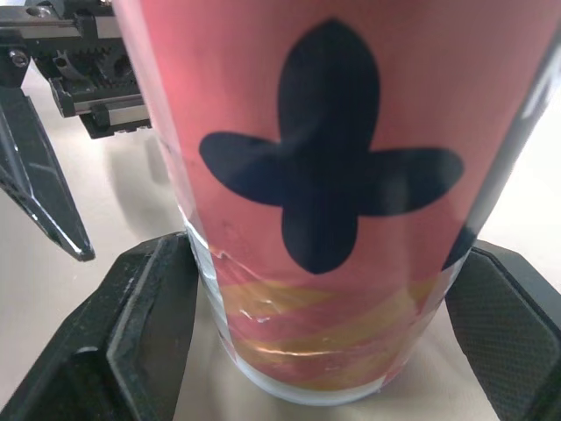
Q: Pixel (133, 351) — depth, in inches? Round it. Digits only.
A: 2
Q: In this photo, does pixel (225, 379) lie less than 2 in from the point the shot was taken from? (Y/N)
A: N
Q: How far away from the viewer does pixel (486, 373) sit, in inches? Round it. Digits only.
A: 3
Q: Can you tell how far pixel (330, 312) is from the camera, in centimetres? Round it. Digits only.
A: 6
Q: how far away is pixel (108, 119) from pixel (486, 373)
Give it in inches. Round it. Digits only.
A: 6
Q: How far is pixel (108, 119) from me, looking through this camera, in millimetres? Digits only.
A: 140
